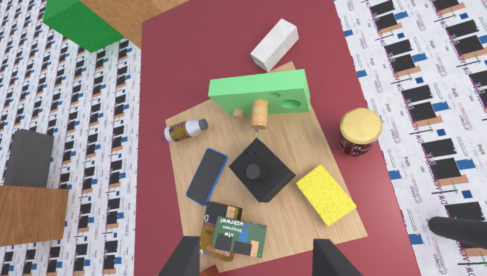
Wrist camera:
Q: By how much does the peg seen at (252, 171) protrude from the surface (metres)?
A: approx. 0.06 meters
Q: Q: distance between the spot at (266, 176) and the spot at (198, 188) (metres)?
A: approx. 0.22 meters
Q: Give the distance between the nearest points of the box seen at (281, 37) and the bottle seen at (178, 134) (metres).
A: approx. 0.21 meters
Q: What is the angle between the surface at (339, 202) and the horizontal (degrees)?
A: approx. 0°
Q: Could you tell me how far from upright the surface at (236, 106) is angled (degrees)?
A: approx. 1°
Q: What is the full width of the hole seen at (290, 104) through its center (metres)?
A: approx. 0.05 meters
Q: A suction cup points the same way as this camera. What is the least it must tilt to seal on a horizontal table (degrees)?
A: approx. 26°
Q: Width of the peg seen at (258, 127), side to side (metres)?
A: approx. 0.03 meters
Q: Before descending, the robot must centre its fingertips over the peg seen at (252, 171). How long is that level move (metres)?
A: approx. 0.13 meters
